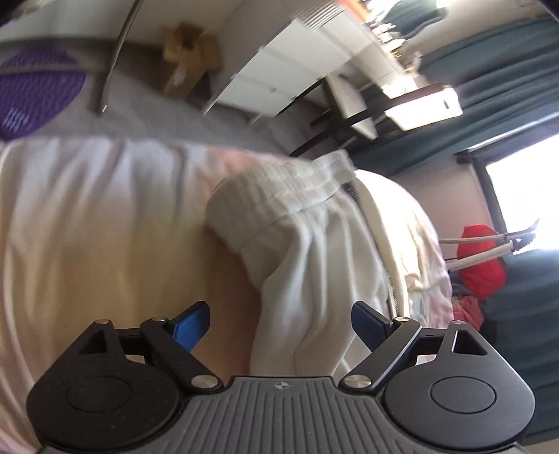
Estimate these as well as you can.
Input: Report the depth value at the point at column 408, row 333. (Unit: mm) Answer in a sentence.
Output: The depth of the point at column 408, row 333 is 84 millimeters.
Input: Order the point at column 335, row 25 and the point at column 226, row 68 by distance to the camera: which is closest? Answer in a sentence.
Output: Comparing how far the point at column 335, row 25 and the point at column 226, row 68 are from the camera, the nearer is the point at column 335, row 25.
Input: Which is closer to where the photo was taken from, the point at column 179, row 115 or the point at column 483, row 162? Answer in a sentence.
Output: Of the point at column 179, row 115 and the point at column 483, row 162, the camera is closer to the point at column 179, row 115.
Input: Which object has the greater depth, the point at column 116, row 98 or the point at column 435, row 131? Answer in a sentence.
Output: Given the point at column 116, row 98 and the point at column 435, row 131, the farther one from the lens is the point at column 435, row 131.
